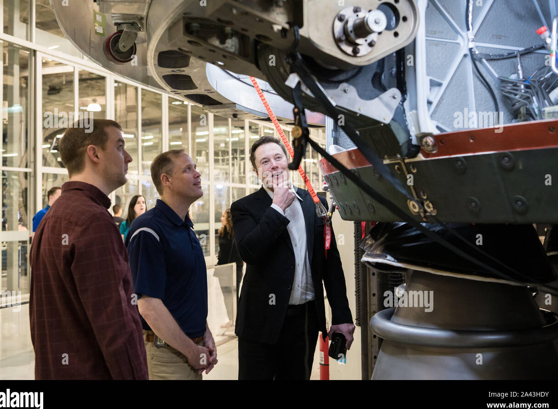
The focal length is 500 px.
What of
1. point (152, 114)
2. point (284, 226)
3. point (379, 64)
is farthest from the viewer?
point (152, 114)

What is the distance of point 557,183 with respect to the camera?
54.8 inches

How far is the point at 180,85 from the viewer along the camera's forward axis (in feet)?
7.95

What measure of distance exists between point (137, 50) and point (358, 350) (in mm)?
2548

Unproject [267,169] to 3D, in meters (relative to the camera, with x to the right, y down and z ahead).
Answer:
(-0.07, -0.21, 3.03)

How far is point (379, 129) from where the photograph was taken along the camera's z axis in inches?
67.0

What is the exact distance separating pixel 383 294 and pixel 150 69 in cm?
218

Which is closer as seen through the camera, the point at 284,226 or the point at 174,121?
the point at 284,226

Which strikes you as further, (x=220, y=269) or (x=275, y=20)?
(x=220, y=269)

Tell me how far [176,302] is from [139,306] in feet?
0.70

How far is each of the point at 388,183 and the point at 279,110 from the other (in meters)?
1.65

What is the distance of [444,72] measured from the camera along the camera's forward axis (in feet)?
5.98

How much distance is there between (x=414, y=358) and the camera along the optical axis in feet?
6.16

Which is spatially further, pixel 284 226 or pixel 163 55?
pixel 284 226

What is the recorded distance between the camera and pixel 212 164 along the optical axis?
17.0 meters

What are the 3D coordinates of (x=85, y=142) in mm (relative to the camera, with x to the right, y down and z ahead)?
(-825, -263, 2137)

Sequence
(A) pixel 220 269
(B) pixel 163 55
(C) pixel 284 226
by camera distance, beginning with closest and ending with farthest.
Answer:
(B) pixel 163 55
(C) pixel 284 226
(A) pixel 220 269

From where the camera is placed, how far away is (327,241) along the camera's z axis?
2.91 m

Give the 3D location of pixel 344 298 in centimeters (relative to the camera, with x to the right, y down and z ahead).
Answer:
(39, 55, 298)

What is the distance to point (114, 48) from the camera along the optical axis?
2550 mm

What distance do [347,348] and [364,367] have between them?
85 cm

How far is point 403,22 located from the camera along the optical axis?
162 cm

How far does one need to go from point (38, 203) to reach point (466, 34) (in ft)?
35.0
